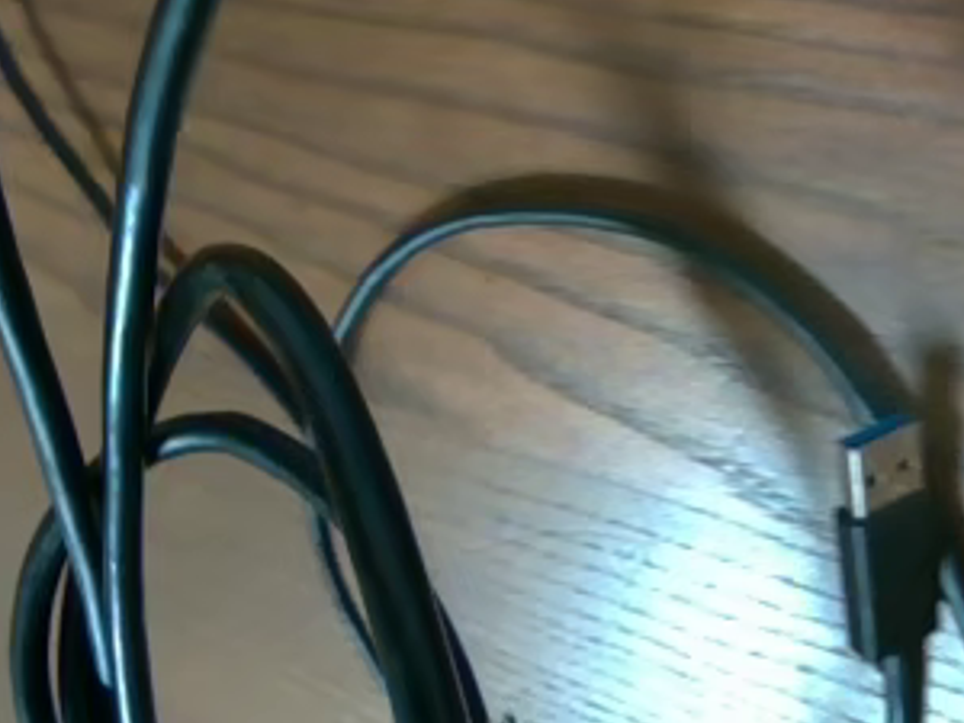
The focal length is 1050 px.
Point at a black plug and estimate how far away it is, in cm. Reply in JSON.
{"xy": [888, 518], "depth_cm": 16.3}
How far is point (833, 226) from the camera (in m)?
0.162
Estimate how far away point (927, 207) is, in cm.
15.4
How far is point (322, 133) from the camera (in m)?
0.209
